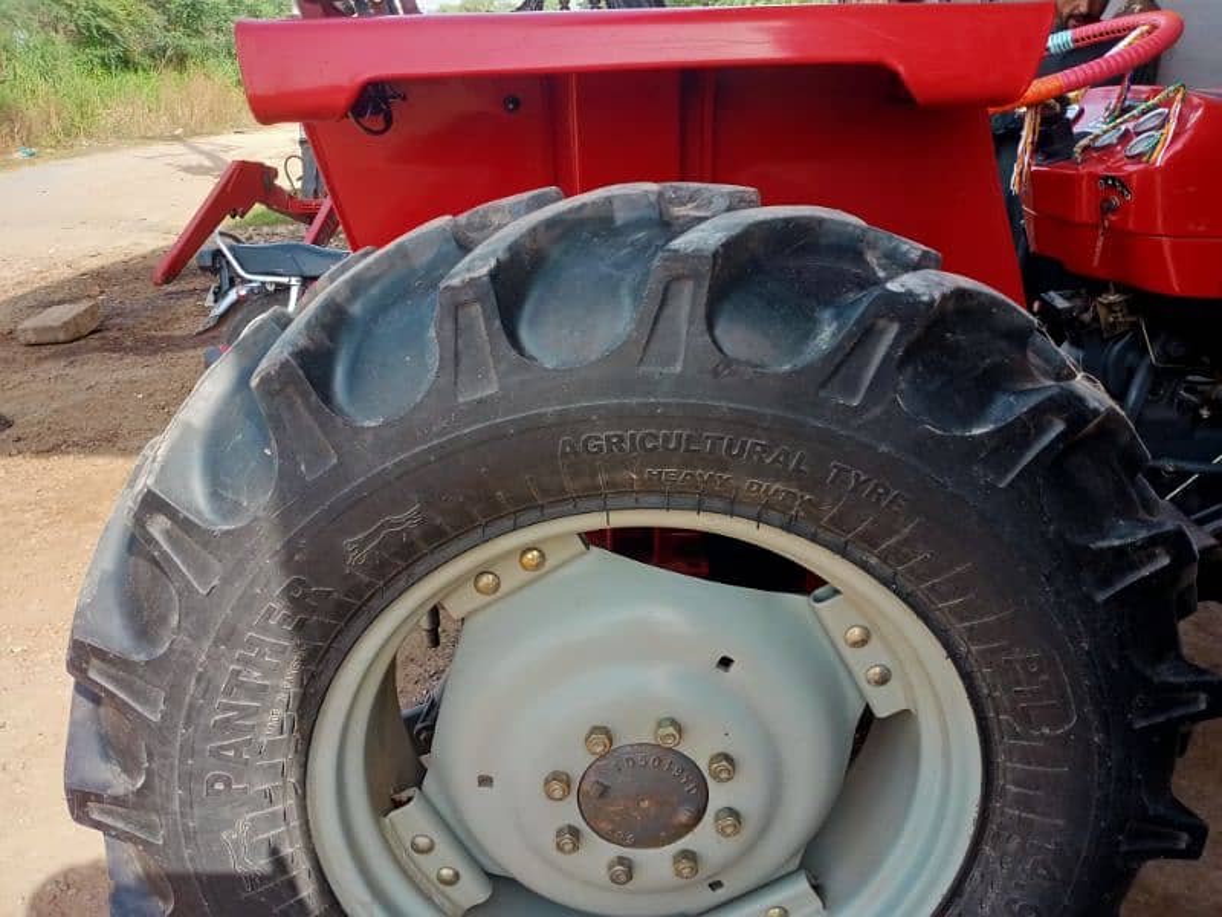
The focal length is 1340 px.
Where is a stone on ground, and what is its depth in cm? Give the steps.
Pixel: (60, 323)
Opposite edges: (17, 335), (101, 312)
Apparent size = sqrt((101 - 17)**2 + (335 - 312)**2) = 87 px
True size ~ 32.3 cm
Depth = focal length * true size / apparent size = 1340 * 32.3 / 87 = 497.5 cm
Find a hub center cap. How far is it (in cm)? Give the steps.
Pixel: (642, 795)
Opposite edges: (578, 798), (707, 793)
Apparent size = sqrt((707 - 578)**2 + (798 - 793)**2) = 129 px
True size ~ 14.8 cm
Depth = focal length * true size / apparent size = 1340 * 14.8 / 129 = 153.7 cm
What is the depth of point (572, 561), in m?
1.527
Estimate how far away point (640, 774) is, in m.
1.522
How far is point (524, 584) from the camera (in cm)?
152.9
